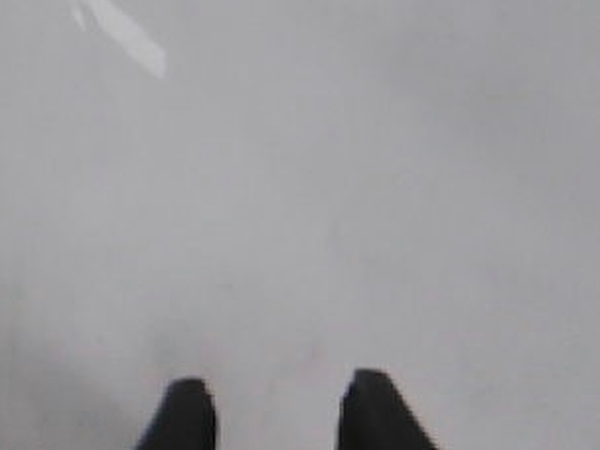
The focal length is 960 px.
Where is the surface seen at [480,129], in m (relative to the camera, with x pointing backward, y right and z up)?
(-0.206, 0.038, 0.020)

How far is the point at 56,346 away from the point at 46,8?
83 millimetres

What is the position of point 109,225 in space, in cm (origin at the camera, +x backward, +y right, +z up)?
(-23.1, -4.6, 0.0)

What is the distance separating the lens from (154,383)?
22.8 centimetres

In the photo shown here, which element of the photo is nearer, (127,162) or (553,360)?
(553,360)

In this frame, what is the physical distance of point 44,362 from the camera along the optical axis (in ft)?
0.775

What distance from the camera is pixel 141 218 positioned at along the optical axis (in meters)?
0.229

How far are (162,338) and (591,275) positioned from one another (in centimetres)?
9.7

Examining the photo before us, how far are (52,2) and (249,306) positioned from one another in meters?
0.090

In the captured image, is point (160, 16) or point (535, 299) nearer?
point (535, 299)

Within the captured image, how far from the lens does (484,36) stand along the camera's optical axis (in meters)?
0.206

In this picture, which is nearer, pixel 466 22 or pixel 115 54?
pixel 466 22

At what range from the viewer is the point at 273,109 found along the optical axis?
0.721 ft

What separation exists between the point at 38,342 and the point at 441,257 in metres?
0.101

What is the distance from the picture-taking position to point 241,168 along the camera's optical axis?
0.222 m

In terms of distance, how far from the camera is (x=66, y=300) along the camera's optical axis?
0.235m

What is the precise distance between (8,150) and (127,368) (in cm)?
6.2

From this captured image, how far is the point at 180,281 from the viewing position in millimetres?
226

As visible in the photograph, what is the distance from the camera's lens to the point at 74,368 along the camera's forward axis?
0.234 metres

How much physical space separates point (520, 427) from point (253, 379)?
0.193ft

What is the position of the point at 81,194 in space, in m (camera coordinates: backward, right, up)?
(-0.234, -0.053, 0.007)
